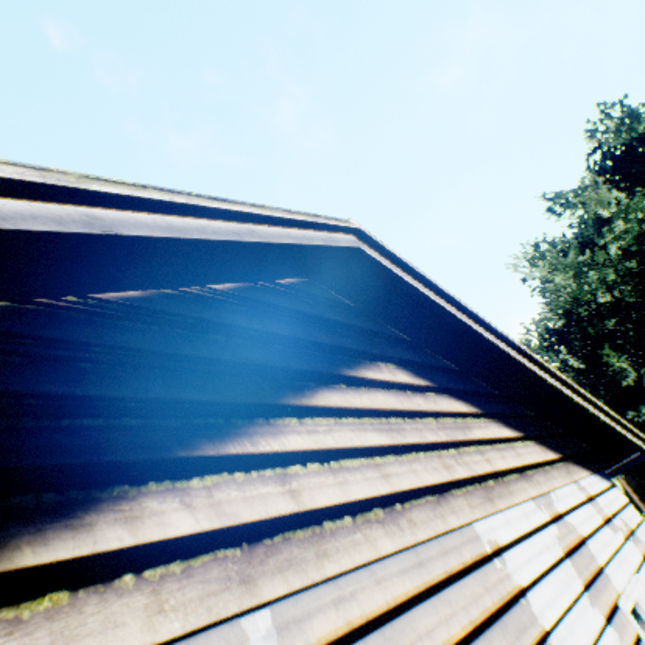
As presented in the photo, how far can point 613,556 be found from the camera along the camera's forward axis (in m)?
4.99

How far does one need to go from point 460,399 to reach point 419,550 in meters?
2.29

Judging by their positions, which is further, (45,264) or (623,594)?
(623,594)

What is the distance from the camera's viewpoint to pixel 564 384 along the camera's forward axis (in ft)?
20.2

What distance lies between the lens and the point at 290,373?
120 inches

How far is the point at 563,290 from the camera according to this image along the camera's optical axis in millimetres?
56512

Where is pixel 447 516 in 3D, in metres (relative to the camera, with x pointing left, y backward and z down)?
(-0.79, -3.26, 1.22)

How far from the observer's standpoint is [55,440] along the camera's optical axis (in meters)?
1.70

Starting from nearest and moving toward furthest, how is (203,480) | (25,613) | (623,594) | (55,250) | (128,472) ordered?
1. (25,613)
2. (55,250)
3. (128,472)
4. (203,480)
5. (623,594)

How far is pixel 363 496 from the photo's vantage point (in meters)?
2.75

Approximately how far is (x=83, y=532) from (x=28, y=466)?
269mm

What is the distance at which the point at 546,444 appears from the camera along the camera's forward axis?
5.95m

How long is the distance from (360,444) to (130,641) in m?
1.78

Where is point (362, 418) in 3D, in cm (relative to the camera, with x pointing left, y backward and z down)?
(-25, -330, 62)

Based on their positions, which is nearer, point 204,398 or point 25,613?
point 25,613

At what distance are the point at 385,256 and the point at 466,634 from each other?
8.80ft

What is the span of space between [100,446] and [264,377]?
1.11 m

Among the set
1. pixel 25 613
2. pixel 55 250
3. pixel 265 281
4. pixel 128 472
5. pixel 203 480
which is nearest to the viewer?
pixel 25 613

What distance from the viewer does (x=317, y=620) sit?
2007 mm

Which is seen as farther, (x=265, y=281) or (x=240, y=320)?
(x=265, y=281)

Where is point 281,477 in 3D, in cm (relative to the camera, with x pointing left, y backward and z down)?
(20, -239, 72)

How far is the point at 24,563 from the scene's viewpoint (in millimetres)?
1411

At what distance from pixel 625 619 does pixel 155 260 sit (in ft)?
15.0
